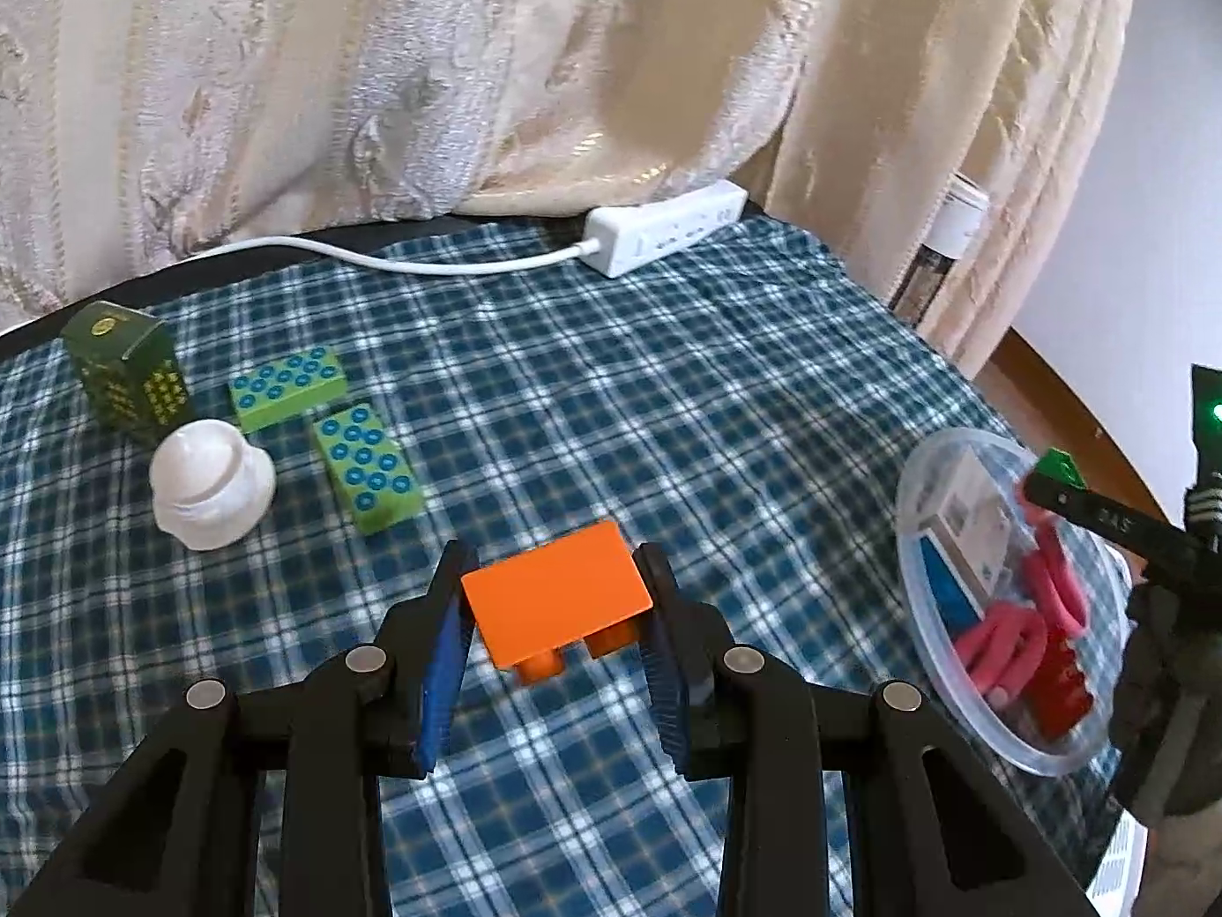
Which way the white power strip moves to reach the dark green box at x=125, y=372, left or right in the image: left.
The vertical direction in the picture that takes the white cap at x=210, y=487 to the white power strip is up.
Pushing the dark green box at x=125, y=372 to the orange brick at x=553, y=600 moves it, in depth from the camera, closer
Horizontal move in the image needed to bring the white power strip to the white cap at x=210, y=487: left.
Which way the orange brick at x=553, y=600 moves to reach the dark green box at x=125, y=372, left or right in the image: left.
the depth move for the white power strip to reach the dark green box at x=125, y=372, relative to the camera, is closer
